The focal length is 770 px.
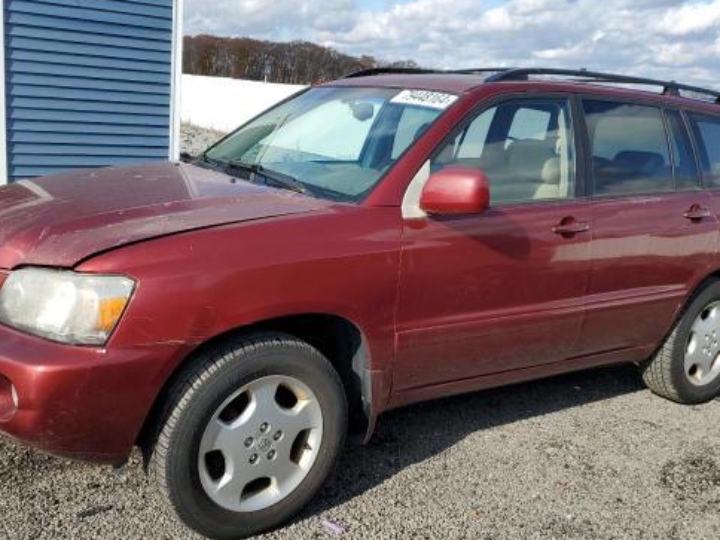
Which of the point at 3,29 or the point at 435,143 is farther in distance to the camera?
the point at 3,29

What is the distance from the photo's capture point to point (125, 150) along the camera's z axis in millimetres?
9568

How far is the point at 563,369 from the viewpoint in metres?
4.05

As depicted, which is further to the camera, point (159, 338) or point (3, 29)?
point (3, 29)

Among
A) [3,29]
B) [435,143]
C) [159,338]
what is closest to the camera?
[159,338]

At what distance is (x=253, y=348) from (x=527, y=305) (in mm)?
1461

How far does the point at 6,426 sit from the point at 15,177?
693cm

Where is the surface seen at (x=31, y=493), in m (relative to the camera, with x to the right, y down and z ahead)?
(-1.35, 0.92, 3.15)

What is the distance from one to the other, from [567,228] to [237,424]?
187 cm

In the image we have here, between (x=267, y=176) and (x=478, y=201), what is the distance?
1.06 meters

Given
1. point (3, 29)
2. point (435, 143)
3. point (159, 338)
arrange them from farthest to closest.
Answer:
1. point (3, 29)
2. point (435, 143)
3. point (159, 338)

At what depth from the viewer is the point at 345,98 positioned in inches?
160

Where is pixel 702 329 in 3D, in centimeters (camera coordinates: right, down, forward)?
(210, 36, 469)

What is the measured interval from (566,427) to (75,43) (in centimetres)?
723

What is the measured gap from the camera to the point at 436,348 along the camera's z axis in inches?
134

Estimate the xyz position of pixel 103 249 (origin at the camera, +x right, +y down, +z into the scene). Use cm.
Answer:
(-88, -7, 262)

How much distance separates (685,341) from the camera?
181 inches

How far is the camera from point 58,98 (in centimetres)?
887

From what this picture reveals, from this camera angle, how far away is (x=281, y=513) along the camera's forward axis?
305 cm

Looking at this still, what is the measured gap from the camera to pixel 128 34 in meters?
9.18

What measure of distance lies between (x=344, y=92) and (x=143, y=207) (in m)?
1.55

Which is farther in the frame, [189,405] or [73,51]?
[73,51]

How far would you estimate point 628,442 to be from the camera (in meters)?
4.19
